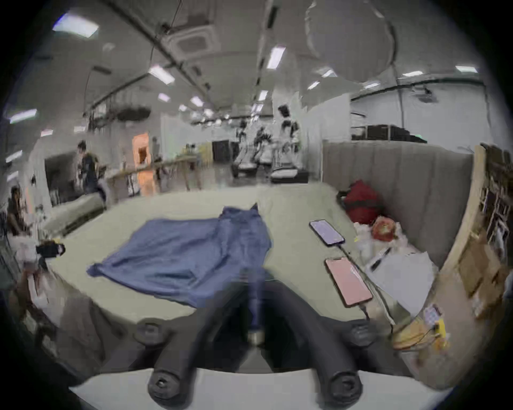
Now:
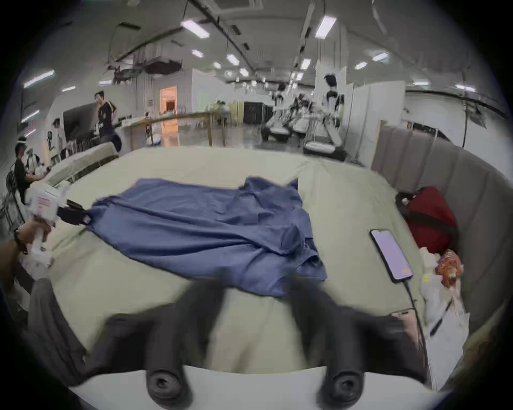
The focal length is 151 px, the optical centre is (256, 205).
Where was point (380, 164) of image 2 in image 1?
[327, 176]
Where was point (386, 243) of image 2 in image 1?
[321, 226]
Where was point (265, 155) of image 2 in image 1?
[236, 190]
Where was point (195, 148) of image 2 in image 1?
[175, 193]
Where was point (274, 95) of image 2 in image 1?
[238, 132]
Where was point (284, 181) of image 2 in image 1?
[249, 206]
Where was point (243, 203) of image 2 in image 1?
[223, 222]
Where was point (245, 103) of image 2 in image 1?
[213, 143]
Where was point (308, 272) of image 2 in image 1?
[264, 247]
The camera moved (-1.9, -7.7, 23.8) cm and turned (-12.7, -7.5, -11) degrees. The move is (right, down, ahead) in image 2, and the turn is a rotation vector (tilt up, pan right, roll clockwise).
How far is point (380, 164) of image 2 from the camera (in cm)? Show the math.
In image 1: (327, 176)
Lens distortion: too large to triangulate
Depth by eye ~ 70.9 cm
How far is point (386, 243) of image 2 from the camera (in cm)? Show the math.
In image 1: (321, 226)
Lens distortion: too large to triangulate
Depth by eye ~ 28.5 cm
